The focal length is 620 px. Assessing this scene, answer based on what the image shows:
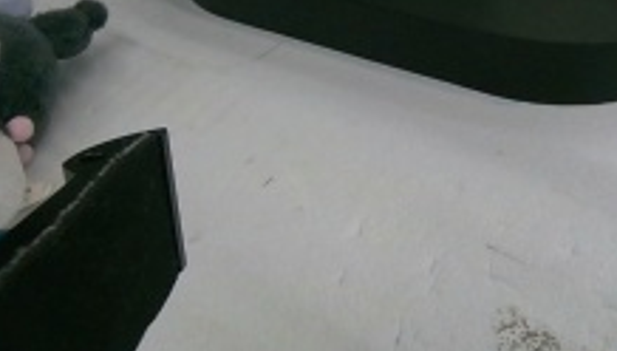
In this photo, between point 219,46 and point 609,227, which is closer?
point 609,227

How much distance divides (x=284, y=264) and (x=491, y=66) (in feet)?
0.361

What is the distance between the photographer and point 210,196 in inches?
9.13

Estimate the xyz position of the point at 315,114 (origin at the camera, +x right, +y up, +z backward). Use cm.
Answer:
(0.4, 2.5, -25.4)

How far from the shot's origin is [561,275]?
18.0 cm

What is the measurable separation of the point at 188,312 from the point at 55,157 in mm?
103

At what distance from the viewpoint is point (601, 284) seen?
0.176 metres

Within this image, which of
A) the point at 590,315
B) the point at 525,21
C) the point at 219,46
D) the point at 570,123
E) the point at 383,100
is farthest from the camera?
the point at 219,46

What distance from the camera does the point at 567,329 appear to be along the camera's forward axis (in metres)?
0.168

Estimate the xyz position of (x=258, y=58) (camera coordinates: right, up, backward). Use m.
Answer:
(-0.022, 0.055, -0.289)

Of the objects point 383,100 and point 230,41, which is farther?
point 230,41

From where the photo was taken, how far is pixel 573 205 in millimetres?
197

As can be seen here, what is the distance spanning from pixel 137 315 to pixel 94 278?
0.040 feet

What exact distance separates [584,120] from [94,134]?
7.80 inches

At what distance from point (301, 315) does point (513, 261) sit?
67mm

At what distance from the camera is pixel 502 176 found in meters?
0.212

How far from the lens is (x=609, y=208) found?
7.62 inches

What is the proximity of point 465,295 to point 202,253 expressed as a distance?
3.45 inches

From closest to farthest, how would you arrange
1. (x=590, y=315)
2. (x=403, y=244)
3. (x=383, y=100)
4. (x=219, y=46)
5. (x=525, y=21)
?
1. (x=590, y=315)
2. (x=403, y=244)
3. (x=383, y=100)
4. (x=525, y=21)
5. (x=219, y=46)

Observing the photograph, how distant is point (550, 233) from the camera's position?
19.2 centimetres

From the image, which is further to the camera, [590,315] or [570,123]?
[570,123]

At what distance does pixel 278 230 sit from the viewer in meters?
0.214

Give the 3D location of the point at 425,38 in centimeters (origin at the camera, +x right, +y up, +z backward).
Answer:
(4.8, 5.6, -24.4)
